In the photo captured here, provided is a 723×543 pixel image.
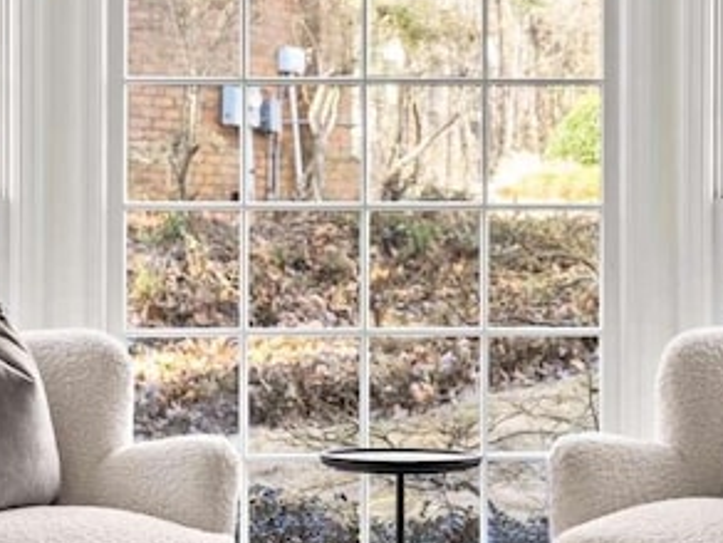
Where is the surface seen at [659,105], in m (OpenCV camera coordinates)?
(0.81, -0.45, 5.25)

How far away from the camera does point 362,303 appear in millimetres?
5352

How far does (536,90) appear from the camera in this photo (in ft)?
17.5

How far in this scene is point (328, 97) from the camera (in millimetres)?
5360

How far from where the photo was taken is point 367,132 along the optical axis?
211 inches

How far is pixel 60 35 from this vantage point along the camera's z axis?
521cm

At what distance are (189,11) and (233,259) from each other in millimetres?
689

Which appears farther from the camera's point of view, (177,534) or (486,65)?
(486,65)

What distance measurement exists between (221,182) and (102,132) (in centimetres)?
35

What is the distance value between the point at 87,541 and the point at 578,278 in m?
1.77

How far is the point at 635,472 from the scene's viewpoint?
15.4 feet

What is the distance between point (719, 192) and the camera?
5.23 meters

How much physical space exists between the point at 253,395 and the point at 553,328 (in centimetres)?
84

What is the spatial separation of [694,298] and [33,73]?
73.2 inches

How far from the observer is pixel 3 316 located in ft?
15.7

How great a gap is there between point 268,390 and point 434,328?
0.48m

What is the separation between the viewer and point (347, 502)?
5.33 meters

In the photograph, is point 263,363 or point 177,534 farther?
point 263,363

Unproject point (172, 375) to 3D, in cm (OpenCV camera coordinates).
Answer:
(-52, 28, 531)

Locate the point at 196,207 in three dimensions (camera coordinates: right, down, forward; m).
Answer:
(-0.45, -0.18, 5.31)
